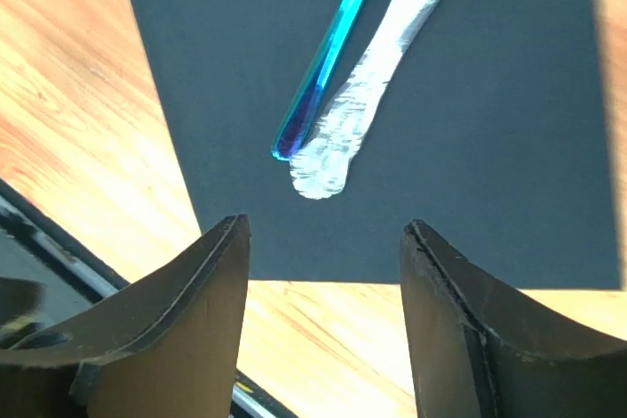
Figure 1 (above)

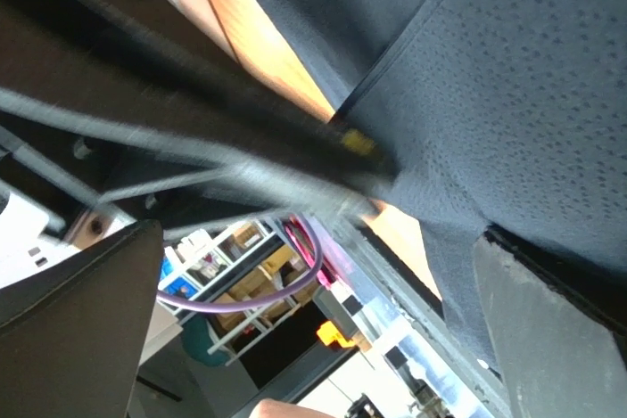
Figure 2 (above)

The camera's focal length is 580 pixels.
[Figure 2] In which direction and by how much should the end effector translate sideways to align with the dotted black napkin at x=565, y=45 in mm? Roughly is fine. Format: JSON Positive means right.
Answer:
{"right_mm": 34}
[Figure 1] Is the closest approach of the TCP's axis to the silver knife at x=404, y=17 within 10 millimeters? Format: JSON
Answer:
{"estimate": false}
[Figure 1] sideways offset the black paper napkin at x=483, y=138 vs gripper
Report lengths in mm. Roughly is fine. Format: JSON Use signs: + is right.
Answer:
{"right_mm": 63}
